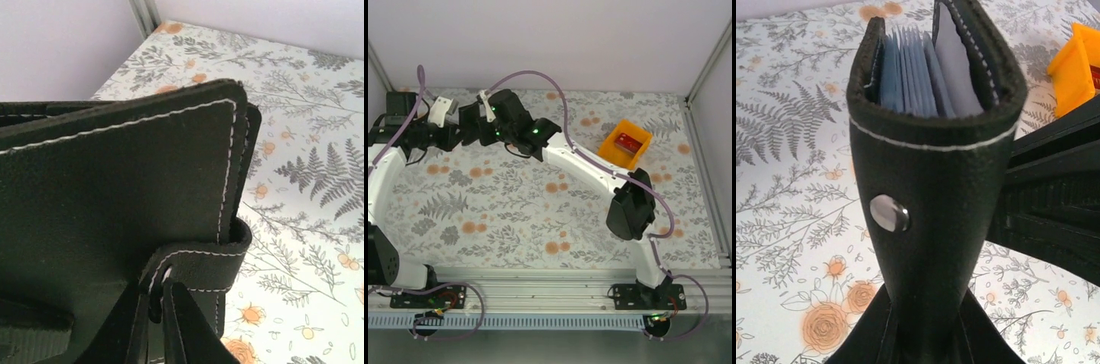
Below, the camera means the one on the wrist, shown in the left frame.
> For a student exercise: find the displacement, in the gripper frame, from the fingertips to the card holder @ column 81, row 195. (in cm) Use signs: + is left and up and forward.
+1.7, +3.9, -0.9
